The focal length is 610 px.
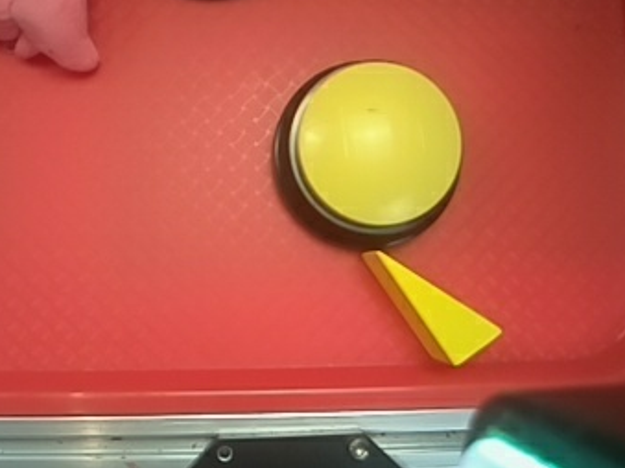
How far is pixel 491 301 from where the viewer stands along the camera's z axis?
0.975ft

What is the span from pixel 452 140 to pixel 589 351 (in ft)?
0.404

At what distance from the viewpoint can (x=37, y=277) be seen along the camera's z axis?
27.2 centimetres

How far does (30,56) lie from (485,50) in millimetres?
221

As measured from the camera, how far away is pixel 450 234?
0.980 feet

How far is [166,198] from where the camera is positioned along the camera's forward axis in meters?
0.284

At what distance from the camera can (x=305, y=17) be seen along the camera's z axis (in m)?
0.303

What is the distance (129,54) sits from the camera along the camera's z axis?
28.9 centimetres

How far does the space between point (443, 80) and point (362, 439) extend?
0.175 m

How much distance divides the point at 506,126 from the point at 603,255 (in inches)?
3.09

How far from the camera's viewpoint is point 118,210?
280mm

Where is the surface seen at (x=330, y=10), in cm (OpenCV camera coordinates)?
(0.9, -10.9, 30.5)

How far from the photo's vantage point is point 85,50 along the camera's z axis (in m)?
0.272

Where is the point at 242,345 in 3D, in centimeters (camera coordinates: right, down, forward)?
(-3.2, 5.2, 28.0)

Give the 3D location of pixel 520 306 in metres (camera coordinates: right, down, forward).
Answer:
(0.099, 0.035, 0.299)

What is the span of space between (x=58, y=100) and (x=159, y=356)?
13.2 centimetres

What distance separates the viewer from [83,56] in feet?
0.892

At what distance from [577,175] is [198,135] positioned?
0.610 ft
